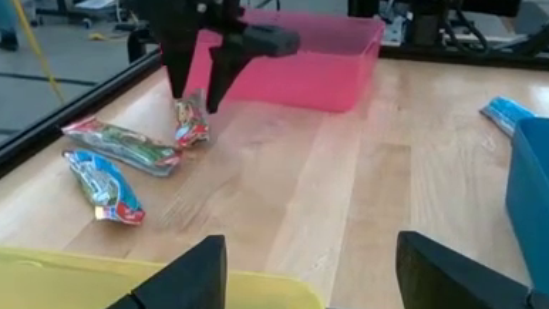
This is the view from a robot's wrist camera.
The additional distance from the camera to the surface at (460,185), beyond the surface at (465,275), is 12.5 inches.
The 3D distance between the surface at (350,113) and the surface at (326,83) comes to 1.8 inches.
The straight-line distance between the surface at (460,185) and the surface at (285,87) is 9.0 inches.
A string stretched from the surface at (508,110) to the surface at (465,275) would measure 18.8 inches.
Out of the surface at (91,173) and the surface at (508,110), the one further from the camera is the surface at (508,110).
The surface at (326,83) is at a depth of 20.4 inches.
